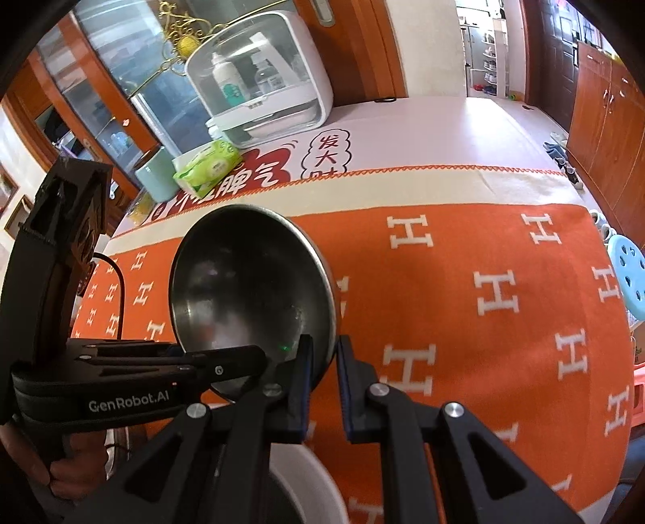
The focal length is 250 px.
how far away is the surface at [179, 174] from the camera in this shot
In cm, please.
Looks like 41 centimetres.
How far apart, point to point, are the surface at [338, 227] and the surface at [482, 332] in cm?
Around 19 centimetres.
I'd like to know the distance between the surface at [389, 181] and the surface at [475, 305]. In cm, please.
The distance is about 19 centimetres.
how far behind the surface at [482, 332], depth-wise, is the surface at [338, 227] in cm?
The surface at [338, 227] is 11 centimetres farther back.
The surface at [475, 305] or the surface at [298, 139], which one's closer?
The surface at [475, 305] is closer.
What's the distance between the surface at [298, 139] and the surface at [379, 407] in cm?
It comes to 50 centimetres.
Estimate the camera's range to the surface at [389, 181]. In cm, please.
I'd say 30 centimetres.
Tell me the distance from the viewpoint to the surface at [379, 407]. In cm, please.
It's about 7 centimetres away.
